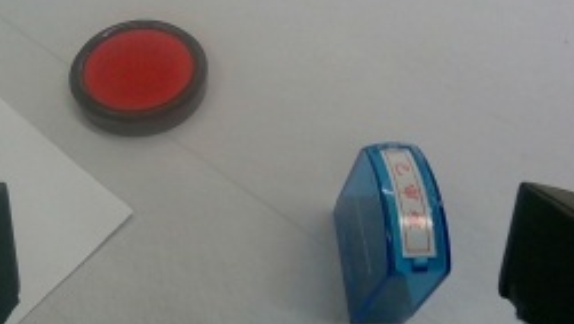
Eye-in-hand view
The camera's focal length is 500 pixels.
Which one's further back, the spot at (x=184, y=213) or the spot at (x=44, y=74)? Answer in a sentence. The more distant is the spot at (x=44, y=74).
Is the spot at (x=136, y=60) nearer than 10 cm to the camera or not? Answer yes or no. no
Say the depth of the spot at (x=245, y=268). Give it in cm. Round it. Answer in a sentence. The spot at (x=245, y=268) sits about 20 cm away.
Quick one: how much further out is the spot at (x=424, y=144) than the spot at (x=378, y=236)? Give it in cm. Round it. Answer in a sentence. It's 8 cm farther away.
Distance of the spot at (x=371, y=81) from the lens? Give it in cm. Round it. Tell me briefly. 26 cm or so.
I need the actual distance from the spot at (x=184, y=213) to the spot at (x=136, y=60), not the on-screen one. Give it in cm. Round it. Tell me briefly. Close to 9 cm.
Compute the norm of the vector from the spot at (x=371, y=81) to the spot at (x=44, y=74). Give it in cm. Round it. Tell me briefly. About 17 cm apart.
